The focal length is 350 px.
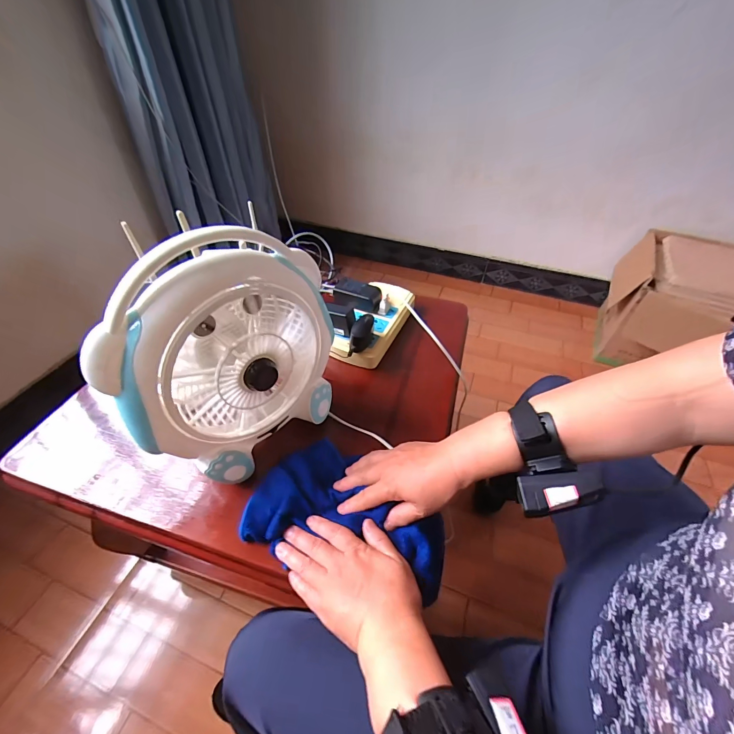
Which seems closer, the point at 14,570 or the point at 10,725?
the point at 10,725

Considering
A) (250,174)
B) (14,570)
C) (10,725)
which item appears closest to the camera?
(10,725)

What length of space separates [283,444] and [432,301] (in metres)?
0.423

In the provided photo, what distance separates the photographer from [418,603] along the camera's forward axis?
31.5cm

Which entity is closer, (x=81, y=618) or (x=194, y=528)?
(x=194, y=528)

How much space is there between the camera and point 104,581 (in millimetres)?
789

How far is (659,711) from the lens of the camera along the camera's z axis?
0.205m

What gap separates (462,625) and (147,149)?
153.9cm

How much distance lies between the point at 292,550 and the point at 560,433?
0.296 metres

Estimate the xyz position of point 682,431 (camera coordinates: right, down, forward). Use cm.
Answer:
(25.4, 5.2, 27.9)

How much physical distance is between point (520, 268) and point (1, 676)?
1.974 metres

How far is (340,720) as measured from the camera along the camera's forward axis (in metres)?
0.310

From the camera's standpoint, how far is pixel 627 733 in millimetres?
226

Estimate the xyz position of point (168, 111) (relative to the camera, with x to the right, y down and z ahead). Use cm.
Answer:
(-57.5, -73.9, 100.3)

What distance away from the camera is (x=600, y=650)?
0.869 feet

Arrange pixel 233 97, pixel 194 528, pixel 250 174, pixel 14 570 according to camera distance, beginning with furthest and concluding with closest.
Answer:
pixel 250 174, pixel 233 97, pixel 14 570, pixel 194 528

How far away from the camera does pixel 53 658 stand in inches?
27.63

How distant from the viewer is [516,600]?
784mm

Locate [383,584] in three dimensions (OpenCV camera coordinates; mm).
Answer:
(15, 199, 317)

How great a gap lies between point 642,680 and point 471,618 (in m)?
0.641

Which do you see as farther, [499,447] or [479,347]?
[479,347]

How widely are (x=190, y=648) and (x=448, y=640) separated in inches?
25.46

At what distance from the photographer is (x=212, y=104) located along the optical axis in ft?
3.662
